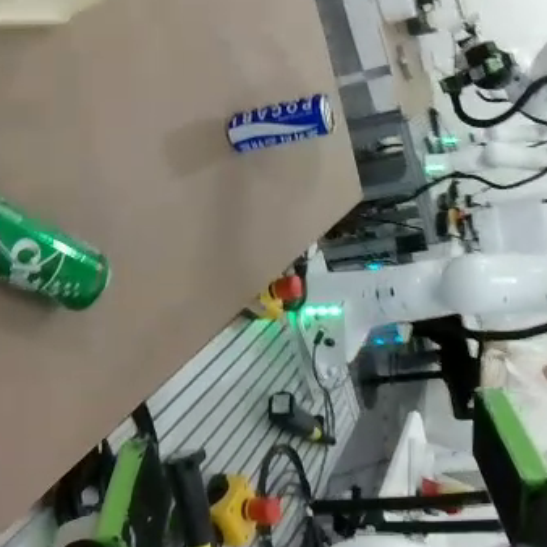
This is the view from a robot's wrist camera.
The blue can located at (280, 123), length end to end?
14.1 cm
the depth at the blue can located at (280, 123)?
71.7 cm
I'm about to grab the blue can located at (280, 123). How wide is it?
5.3 cm
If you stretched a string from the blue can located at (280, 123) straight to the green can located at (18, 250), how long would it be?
42.3 cm
